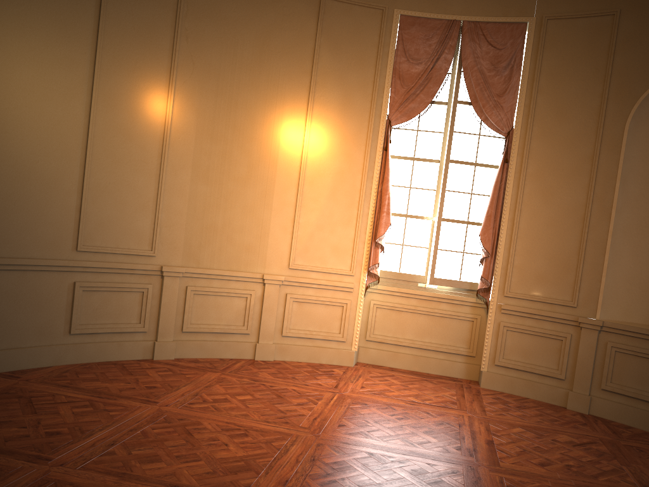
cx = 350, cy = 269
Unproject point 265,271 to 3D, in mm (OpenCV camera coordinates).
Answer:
(-868, 23, 5771)

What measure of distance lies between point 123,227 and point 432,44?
3.59 metres

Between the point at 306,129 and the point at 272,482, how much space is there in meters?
3.74

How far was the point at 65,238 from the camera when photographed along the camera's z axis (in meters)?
4.64

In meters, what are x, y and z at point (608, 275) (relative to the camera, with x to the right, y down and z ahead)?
(2.42, 0.06, 5.29)

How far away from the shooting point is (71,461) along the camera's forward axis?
2979 millimetres

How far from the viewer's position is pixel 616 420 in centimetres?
511

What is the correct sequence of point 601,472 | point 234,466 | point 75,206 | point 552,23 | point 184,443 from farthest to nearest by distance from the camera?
point 552,23, point 75,206, point 601,472, point 184,443, point 234,466

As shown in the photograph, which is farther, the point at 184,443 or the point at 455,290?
the point at 455,290

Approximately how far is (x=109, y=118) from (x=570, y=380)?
4.83 meters

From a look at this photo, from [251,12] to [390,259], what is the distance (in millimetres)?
2866

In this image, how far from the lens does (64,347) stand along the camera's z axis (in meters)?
4.72

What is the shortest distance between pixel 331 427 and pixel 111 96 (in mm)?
3312

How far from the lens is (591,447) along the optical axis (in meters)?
4.30

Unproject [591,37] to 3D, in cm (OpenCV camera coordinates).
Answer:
(230, -222, 538)

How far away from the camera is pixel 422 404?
4.88 meters

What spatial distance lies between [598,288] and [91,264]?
4.57 metres

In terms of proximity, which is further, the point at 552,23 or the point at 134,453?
the point at 552,23

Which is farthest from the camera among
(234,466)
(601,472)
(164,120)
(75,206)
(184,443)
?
(164,120)

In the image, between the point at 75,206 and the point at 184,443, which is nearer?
the point at 184,443

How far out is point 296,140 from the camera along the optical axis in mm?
5751

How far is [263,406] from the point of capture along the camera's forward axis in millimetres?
4309

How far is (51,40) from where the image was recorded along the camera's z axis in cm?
435
